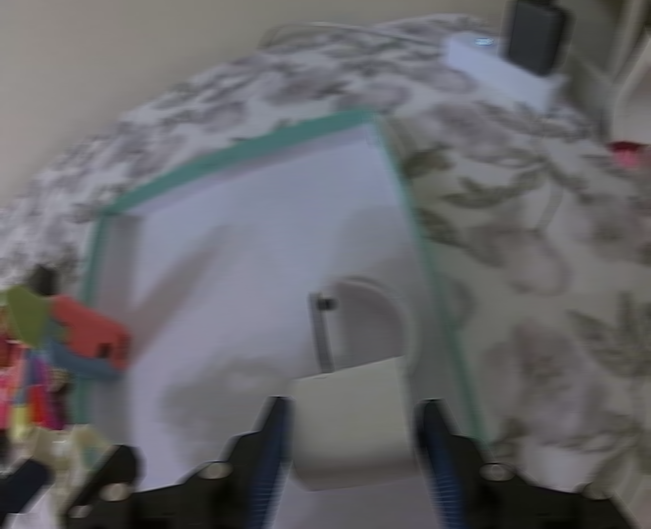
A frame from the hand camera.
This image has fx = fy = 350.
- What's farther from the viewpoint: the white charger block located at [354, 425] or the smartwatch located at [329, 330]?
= smartwatch
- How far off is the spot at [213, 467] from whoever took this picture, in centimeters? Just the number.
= 7.2
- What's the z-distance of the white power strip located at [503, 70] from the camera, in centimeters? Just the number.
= 24.2
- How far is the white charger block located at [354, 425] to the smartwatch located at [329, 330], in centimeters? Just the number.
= 5.4
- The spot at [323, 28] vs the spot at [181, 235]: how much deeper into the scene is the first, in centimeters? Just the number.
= 13.5
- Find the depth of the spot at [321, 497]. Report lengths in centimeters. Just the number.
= 14.1
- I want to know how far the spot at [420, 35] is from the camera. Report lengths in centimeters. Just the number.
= 32.8
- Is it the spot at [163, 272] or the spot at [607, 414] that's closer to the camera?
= spot at [607, 414]
